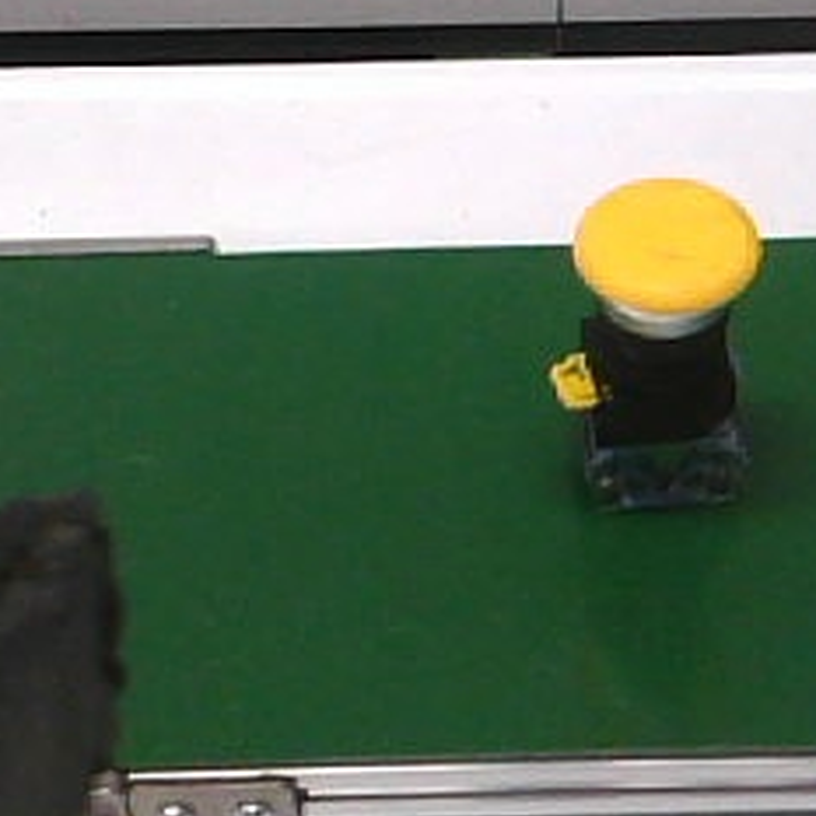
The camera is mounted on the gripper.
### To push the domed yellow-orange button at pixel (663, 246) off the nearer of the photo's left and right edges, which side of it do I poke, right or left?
Left.

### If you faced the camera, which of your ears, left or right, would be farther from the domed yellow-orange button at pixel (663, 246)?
Right.

